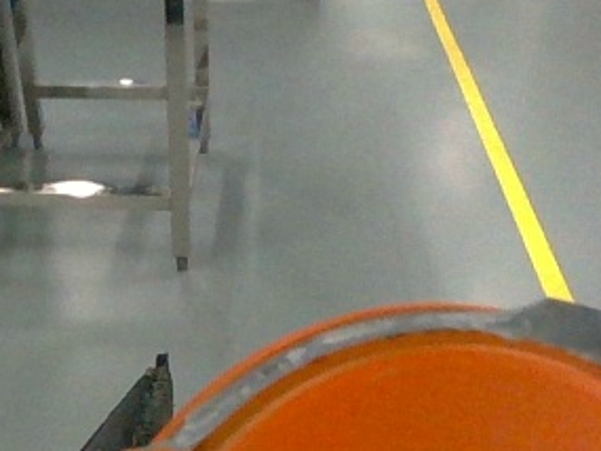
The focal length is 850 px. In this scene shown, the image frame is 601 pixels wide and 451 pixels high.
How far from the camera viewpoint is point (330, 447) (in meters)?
0.087

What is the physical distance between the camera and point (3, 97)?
2238 mm

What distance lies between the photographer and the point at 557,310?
8.7 centimetres

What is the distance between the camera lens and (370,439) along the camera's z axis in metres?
0.086

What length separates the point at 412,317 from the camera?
3.60 inches

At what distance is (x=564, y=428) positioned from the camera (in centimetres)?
8.4
